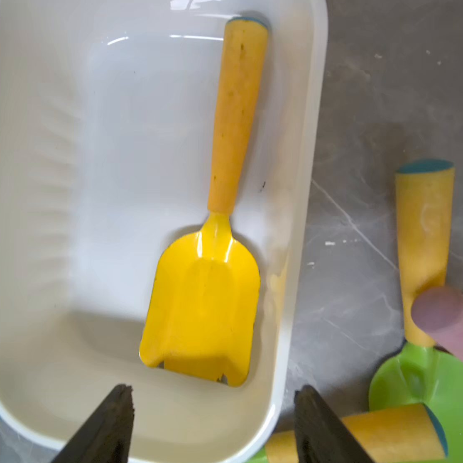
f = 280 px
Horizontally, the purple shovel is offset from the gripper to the right.
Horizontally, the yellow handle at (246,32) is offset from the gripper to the right.
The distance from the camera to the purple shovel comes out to 14.0 cm.
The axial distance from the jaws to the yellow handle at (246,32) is 12.0 cm.
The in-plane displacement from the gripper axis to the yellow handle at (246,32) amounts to 2.1 cm right and 11.4 cm up.
